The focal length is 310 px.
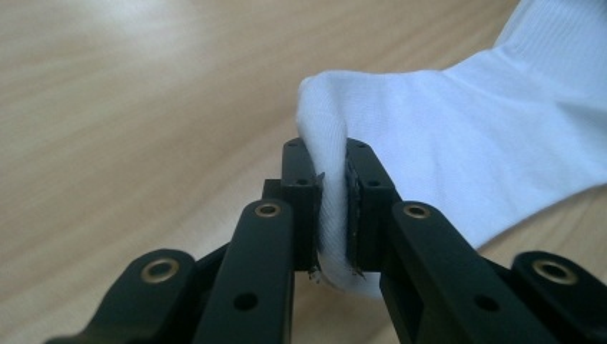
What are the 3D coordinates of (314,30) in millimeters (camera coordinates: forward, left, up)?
(185, -6, 84)

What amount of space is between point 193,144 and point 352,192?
0.09m

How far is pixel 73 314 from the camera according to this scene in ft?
0.35

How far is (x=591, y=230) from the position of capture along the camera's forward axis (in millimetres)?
137

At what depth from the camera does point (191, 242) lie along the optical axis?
0.399 feet

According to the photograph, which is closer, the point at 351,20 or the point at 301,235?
the point at 301,235

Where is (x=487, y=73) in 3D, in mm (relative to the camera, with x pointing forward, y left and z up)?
(167, -99, 53)

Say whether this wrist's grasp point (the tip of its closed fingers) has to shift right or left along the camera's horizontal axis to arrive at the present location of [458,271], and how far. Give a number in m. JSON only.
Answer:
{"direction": "right", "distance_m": 0.023}

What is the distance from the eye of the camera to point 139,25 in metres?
0.18

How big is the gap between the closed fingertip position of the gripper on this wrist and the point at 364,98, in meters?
0.05

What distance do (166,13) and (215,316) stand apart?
191mm

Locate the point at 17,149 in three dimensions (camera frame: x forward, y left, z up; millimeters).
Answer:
(135, 125, 10)

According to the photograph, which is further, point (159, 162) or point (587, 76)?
point (587, 76)

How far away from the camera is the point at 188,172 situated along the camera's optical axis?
0.444 feet

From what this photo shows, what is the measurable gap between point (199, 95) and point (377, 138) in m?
0.09

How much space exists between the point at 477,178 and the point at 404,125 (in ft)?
0.12

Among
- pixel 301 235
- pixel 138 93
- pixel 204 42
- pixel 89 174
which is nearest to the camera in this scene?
pixel 301 235

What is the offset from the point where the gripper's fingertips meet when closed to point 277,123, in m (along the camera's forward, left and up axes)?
(0.043, 0.018, 0.019)

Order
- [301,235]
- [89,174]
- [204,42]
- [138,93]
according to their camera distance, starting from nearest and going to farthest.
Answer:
1. [301,235]
2. [89,174]
3. [138,93]
4. [204,42]

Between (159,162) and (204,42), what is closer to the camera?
(159,162)

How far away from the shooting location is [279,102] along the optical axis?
157 millimetres

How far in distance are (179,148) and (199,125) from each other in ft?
0.05

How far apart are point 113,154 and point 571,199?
206mm

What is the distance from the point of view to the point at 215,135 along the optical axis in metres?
0.14

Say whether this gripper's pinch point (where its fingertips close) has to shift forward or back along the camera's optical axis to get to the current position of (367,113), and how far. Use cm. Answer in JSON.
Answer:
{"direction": "forward", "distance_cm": 3.2}

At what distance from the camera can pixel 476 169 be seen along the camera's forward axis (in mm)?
130

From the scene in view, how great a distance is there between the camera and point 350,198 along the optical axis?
0.302ft
